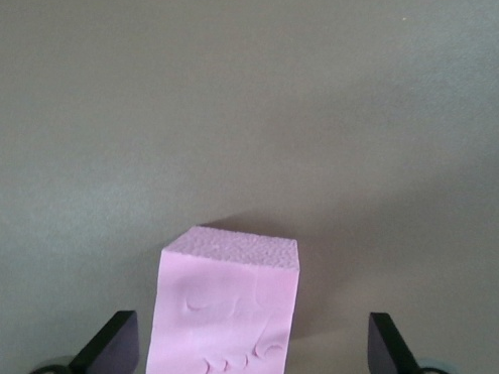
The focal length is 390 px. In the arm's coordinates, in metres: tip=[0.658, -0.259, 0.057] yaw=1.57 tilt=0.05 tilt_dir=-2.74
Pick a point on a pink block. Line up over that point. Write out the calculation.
Pink block: pixel (225, 329)
Where the gripper would land: (253, 330)
Gap right in the image ~ -0.013 m
Gap up in the image ~ 0.001 m
Image right, in the arm's axes = (cos(yaw), sin(yaw)) = (cos(1.57), sin(1.57)) = (0.001, 1.000)
Image up, in the arm's axes = (-sin(yaw), cos(yaw)) = (-1.000, 0.001)
Move = gap right * image right + gap up * image up = -0.013 * (0.001, 1.000) + 0.001 * (-1.000, 0.001) = (-0.001, -0.013) m
New position = tip + move = (0.658, -0.259) + (-0.001, -0.013) = (0.657, -0.272) m
Length of the move = sqrt((-0.001)**2 + (-0.013)**2) = 0.013 m
Lined up before moving (within 0.02 m)? 0.013 < 0.02, so yes
